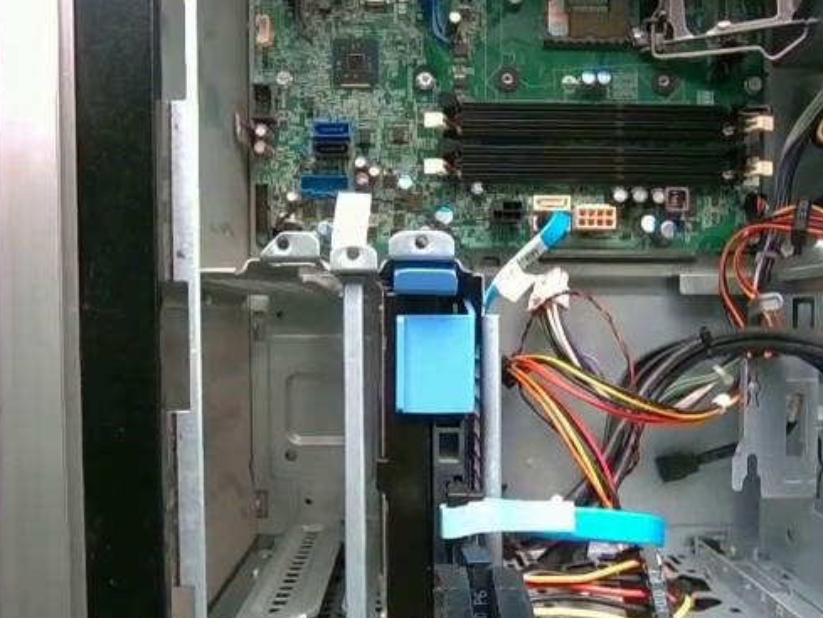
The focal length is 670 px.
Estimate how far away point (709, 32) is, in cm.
30.3
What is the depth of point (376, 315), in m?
0.18
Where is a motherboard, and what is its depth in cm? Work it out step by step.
Position in the image: (467, 76)
Opposite edges: (253, 88), (765, 94)
Apparent span = sqrt((765 - 253)^2 + (94 - 88)^2) = 512 px
Physical span: about 24.3 cm
Depth = focal length * physical span / apparent span = 670 * 24.3 / 512 = 31.8 cm
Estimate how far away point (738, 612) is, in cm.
26.5
